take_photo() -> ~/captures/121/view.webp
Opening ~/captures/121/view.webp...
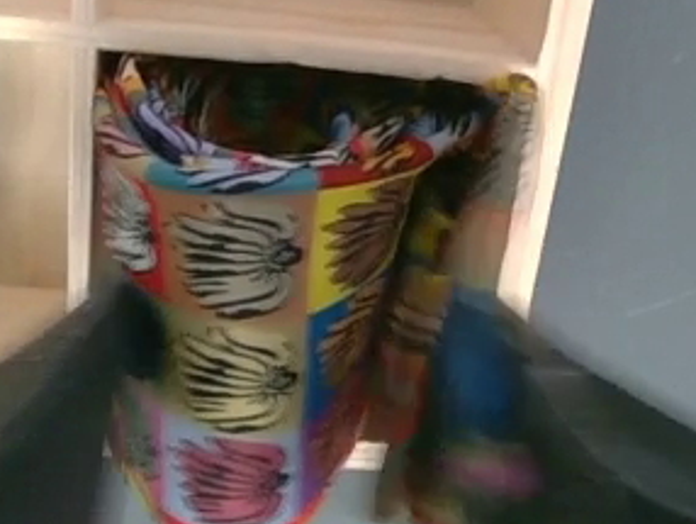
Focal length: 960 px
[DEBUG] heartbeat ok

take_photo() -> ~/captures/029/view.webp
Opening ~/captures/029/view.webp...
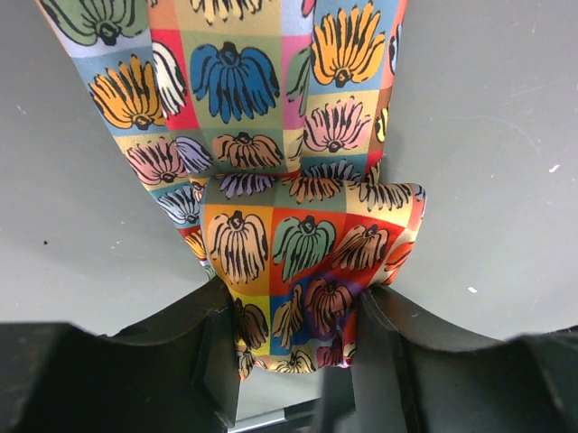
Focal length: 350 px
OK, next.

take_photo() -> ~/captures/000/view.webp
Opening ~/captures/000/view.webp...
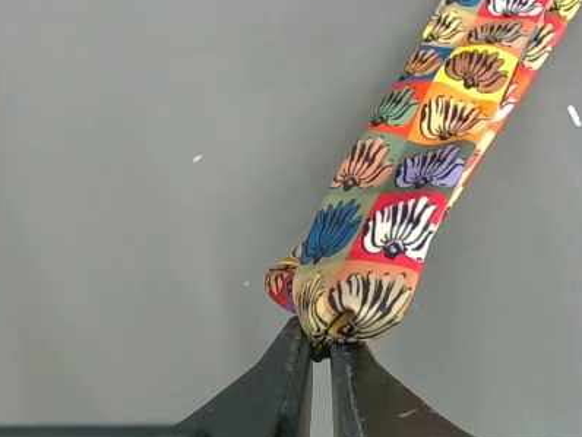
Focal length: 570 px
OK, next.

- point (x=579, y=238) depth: 214 mm
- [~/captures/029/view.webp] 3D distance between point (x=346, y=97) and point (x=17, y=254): 140 mm
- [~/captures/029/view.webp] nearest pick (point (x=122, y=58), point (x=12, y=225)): point (x=122, y=58)
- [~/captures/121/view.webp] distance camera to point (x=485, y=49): 159 mm
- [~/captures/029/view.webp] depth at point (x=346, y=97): 90 mm
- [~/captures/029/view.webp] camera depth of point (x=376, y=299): 94 mm
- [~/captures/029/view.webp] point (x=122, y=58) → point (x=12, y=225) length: 86 mm
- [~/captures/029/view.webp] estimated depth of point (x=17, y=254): 138 mm
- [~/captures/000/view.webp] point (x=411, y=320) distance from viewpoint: 217 mm
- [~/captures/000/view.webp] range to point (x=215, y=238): 230 mm
